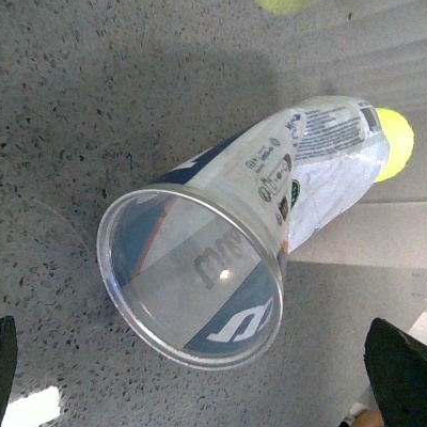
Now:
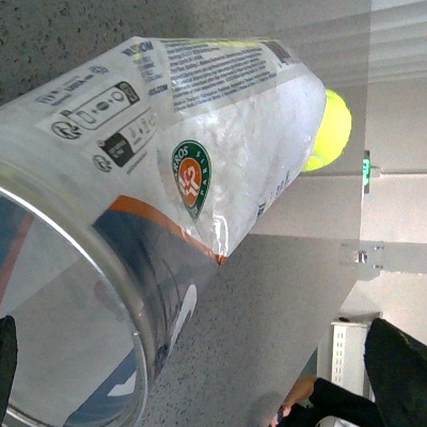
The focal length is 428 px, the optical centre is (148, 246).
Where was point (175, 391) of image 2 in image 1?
[259, 363]
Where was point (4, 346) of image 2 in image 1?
on the gripper
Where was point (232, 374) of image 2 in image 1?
[305, 363]
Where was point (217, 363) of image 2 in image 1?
[292, 349]
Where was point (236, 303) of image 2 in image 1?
[308, 299]
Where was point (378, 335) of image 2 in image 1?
on the gripper
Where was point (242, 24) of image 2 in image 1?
[312, 58]
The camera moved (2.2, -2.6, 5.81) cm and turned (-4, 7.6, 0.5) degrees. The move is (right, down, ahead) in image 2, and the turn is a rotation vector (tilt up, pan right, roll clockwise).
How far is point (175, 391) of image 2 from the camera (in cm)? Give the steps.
Match in image 1: (259, 363)
Lens distortion: small
Without the rotation = (259, 363) rotated by (4, -7.6, -0.5) degrees = (200, 328)
Shift in y = 328 - 391 = -63 px
Pixels from centre = 328 - 246 = 82 px
Depth = (focal length · move down - pixels from centre · move ahead) / shift = (428 · (-2.6) - 82 · 5.81) / (-63) = (-1112.8 - 476.42) / (-63) = -1589.22 / (-63) = 25.2 cm
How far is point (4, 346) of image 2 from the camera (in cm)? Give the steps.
Match in image 1: it moves with the camera, so can't triangulate
Depth ≈ 9.4 cm
